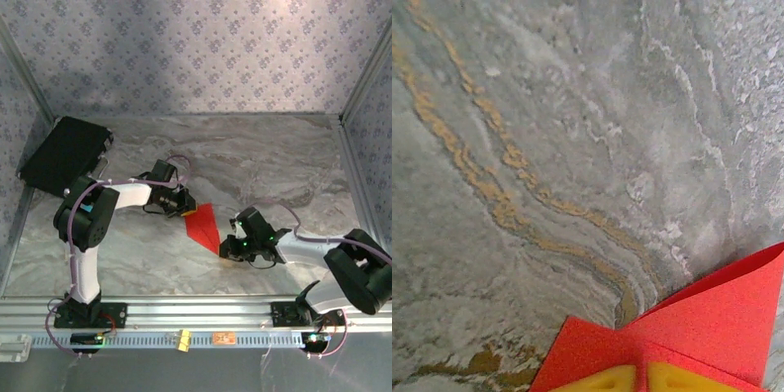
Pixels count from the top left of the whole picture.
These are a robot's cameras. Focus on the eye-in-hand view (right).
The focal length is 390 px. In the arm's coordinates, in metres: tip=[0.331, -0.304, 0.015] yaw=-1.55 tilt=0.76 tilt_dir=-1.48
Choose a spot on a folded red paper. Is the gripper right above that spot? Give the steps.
Folded red paper: pixel (726, 317)
Spot straight below the gripper: (631, 380)
Error right in the picture ≈ 0.034 m
Error up in the picture ≈ 0.003 m
Picture right, in the arm's axes = (cos(yaw), sin(yaw)) = (cos(-1.55), sin(-1.55)) = (0.021, -1.000)
Picture up, in the arm's axes = (-sin(yaw), cos(yaw)) = (1.000, 0.021)
Move = error right * picture right + error up * picture up = 0.034 * (0.021, -1.000) + 0.003 * (1.000, 0.021) = (0.004, -0.034) m
Goal = tip + move = (0.331, -0.304) + (0.004, -0.034) = (0.335, -0.338) m
Distance to move = sqrt(0.004^2 + (-0.034)^2) = 0.034 m
Lined up (within 0.02 m)? 0.034 >= 0.02, so no
